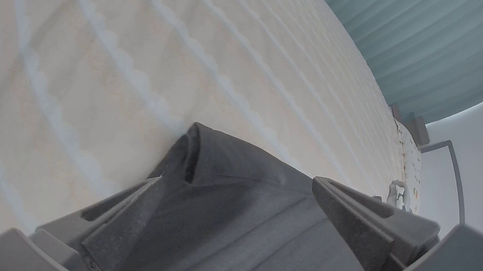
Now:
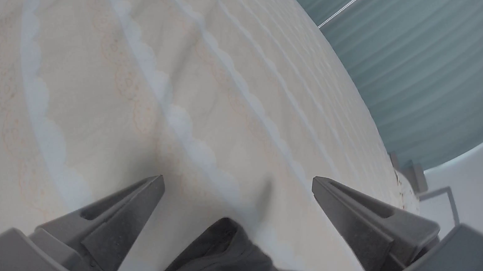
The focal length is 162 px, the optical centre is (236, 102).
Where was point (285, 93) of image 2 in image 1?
[267, 34]
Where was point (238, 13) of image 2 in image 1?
out of view
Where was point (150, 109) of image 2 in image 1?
[178, 41]
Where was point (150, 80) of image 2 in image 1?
[175, 26]
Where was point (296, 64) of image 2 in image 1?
[279, 14]
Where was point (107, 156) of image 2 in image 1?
[158, 64]
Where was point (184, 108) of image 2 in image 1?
[196, 40]
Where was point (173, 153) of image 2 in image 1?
[193, 62]
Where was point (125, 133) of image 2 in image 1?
[166, 53]
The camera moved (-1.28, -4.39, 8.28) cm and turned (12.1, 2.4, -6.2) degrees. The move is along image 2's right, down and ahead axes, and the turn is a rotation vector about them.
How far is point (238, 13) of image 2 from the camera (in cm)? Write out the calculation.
In image 1: out of view, so can't triangulate
Estimated depth ≈ 23.9 cm
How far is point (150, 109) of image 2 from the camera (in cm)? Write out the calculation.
In image 1: (178, 41)
Lens distortion: too large to triangulate
Estimated depth ≈ 9.7 cm
